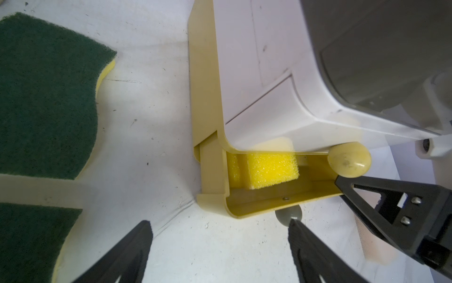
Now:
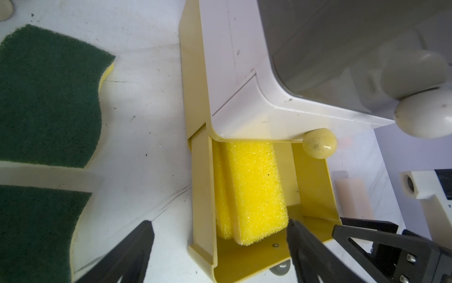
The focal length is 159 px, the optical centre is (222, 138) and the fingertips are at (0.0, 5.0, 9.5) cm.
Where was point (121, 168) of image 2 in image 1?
[118, 179]
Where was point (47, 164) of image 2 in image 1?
[30, 175]
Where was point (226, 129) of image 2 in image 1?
[242, 140]
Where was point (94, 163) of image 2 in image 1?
[87, 173]
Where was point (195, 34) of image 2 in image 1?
[207, 31]
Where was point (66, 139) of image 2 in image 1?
[55, 146]
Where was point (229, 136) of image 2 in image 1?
[246, 148]
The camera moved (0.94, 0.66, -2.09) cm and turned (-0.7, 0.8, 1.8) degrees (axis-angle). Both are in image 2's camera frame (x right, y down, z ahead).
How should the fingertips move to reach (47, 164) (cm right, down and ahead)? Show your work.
Same point in image 1: (30, 175)
Lens distortion: small
Without the rotation = (30, 175) rotated by (0.7, -0.8, -1.8) degrees = (26, 180)
Shift in x = 26 - 47 = -21 px
Pixels from centre = 26 - 222 = -196 px
Depth = (focal length × move right - pixels from centre × move ahead) / shift = (159 × 0.94 - (-196) × (-2.09)) / (-21) = (149.46 - 409.64) / (-21) = -260.18 / (-21) = 12.4 cm
Right of the camera = (x - centre x) × depth / focal length = (47 - 222) × 12.4 / 159 = -13.6 cm
Down from the camera = (y - centre y) × depth / focal length = (164 - 138) × 12.4 / 159 = 2.0 cm
From the fingertips = (right, down, depth) - fingertips = (-13.6, 2.0, 12.4) - (0.0, 5.0, 9.5) = (-13.6, -3.0, 2.9) cm
Between the fingers? no
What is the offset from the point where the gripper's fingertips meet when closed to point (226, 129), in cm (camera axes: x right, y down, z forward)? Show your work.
Same point in image 1: (242, 140)
Lens distortion: small
Without the rotation = (242, 140) rotated by (0.7, -0.8, -1.8) degrees = (240, 137)
Shift in x = 240 - 226 = 14 px
Pixels from centre = 240 - 222 = 18 px
Depth = (focal length × move right - pixels from centre × move ahead) / shift = (159 × 0.94 - 18 × (-2.09)) / 14 = (149.46 - (-37.62)) / 14 = 187.08 / 14 = 13.4 cm
Right of the camera = (x - centre x) × depth / focal length = (226 - 222) × 13.4 / 159 = 0.3 cm
Down from the camera = (y - centre y) × depth / focal length = (129 - 138) × 13.4 / 159 = -0.8 cm
From the fingertips = (right, down, depth) - fingertips = (0.3, -0.8, 13.4) - (0.0, 5.0, 9.5) = (0.3, -5.8, 3.9) cm
Between the fingers? no
